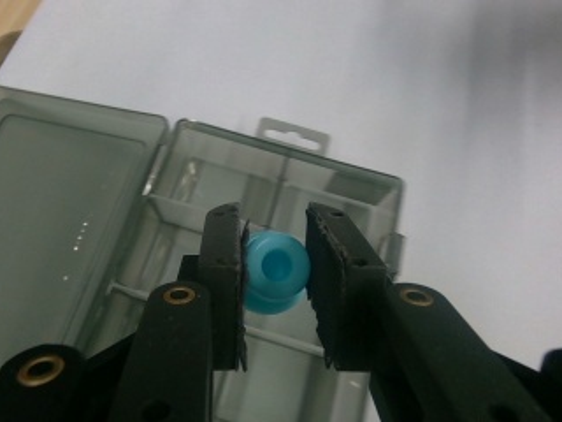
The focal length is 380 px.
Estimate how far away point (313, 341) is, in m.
0.217
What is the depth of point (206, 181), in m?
0.247
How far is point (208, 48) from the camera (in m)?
0.287
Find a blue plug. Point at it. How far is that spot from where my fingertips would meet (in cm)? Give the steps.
Where the fingertips would meet: at (273, 236), depth ≈ 11.4 cm
Blue plug: at (278, 262), depth ≈ 8.5 cm
Ahead = object depth - fingertip depth = 8.5 - 11.4 = -2.9 cm
Right of the fingertips ≈ -0.1 cm
Down from the fingertips ≈ 0.4 cm
Distance = √(ahead² + right² + down²) = √((-2.9)² + (-0.1)² + 0.4²) = 2.9 cm
